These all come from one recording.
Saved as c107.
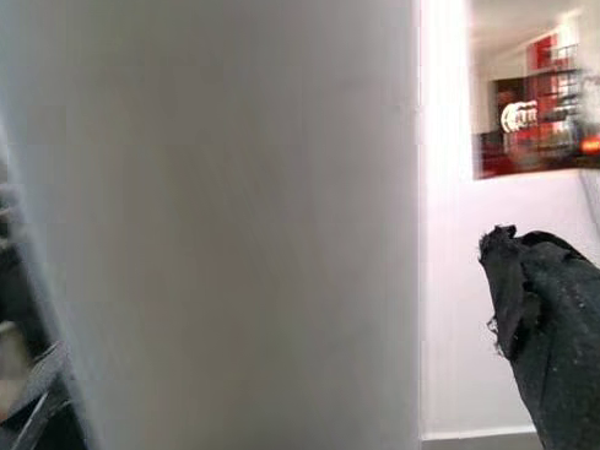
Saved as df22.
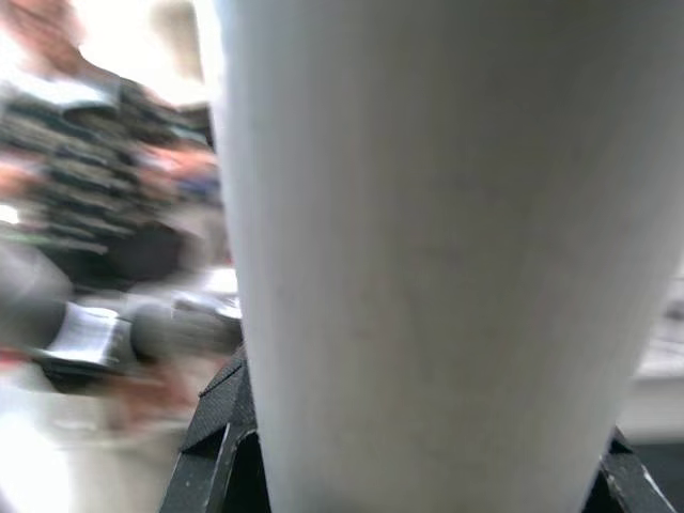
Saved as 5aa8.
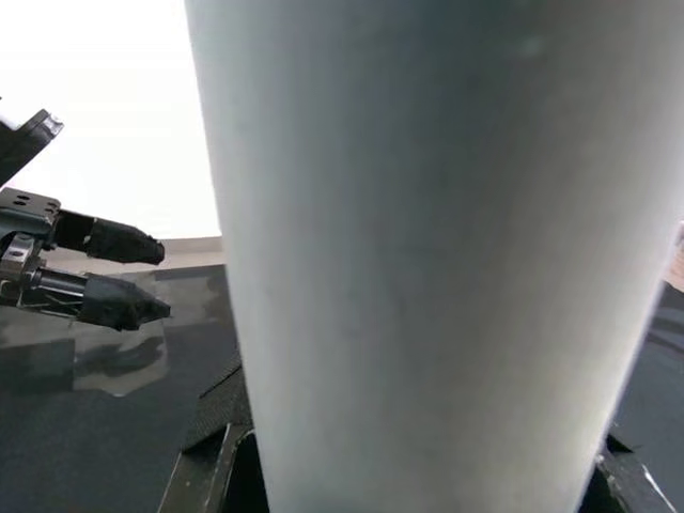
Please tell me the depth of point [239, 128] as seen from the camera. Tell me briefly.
Point [239, 128] appears at a camera distance of 46 millimetres.

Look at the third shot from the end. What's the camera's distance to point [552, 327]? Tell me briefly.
Point [552, 327] sits 75 millimetres from the camera.

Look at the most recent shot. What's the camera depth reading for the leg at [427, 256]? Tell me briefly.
From the lens, the leg at [427, 256] is about 44 millimetres away.

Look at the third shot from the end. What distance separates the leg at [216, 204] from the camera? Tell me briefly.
Seen from the camera, the leg at [216, 204] lies at a depth of 48 millimetres.

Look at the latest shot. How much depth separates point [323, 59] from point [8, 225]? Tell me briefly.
Relative to the camera, point [8, 225] is deeper than point [323, 59] by 206 millimetres.

